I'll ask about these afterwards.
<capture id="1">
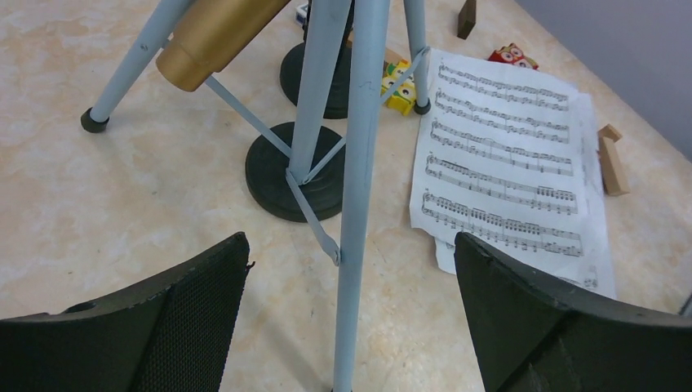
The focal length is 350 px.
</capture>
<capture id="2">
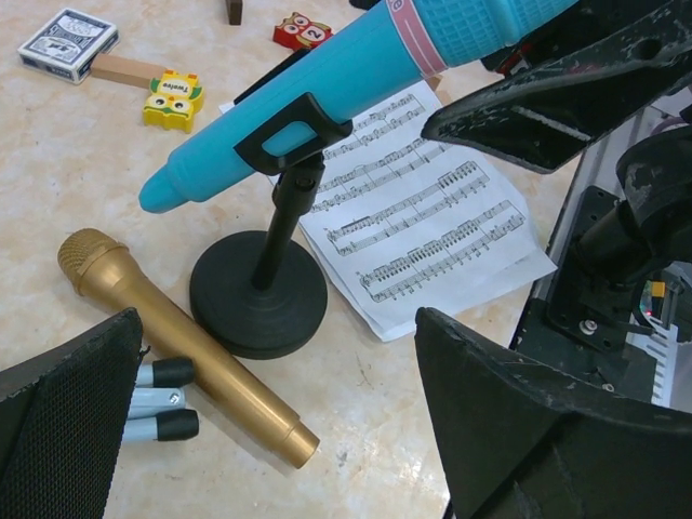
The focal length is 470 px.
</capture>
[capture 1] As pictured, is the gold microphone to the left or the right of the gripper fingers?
Left.
